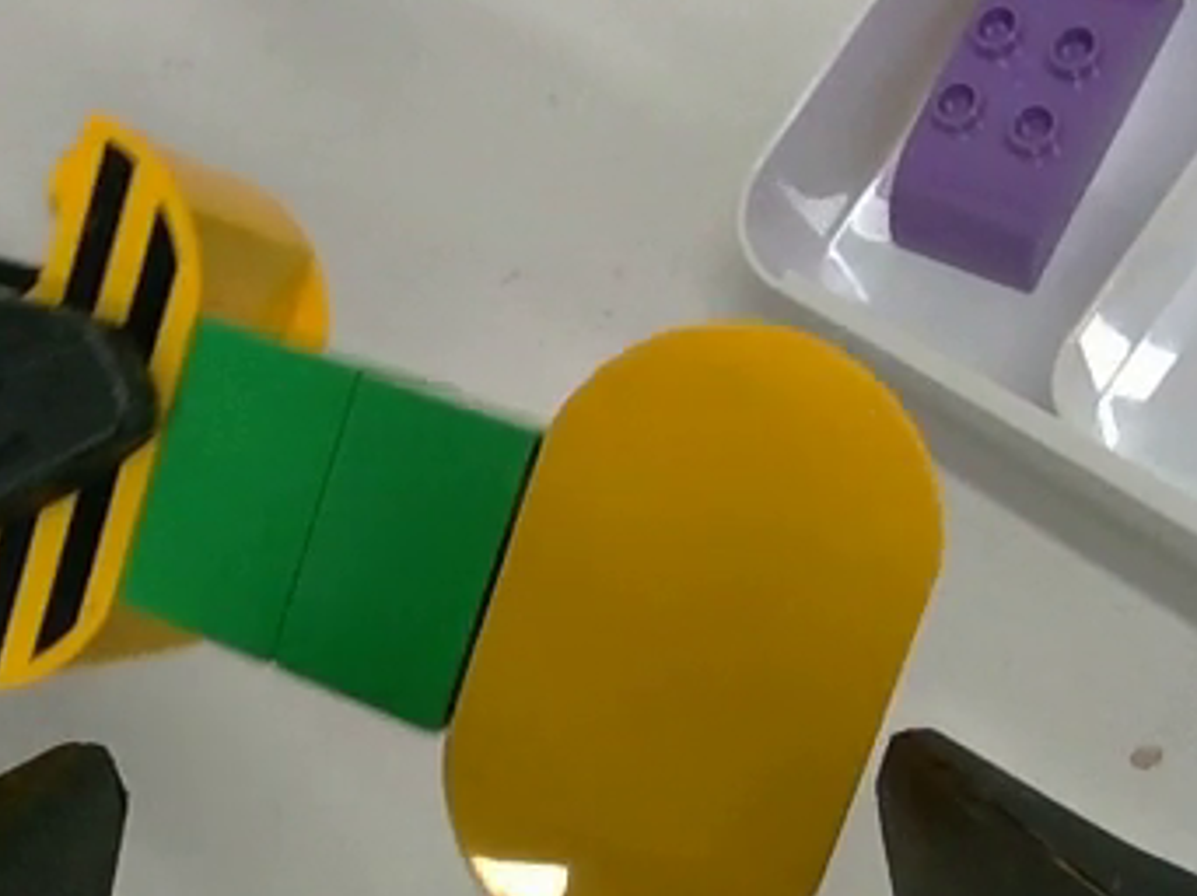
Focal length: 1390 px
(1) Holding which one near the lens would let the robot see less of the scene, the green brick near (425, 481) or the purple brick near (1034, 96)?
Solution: the purple brick
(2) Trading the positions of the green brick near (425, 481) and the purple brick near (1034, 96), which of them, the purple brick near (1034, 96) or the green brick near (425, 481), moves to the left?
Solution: the purple brick
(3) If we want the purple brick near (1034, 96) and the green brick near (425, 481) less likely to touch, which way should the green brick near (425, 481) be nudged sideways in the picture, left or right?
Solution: left
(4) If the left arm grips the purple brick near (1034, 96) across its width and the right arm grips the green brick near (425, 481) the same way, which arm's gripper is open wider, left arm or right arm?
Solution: left arm
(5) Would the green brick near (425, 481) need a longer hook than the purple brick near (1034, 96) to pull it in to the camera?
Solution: no
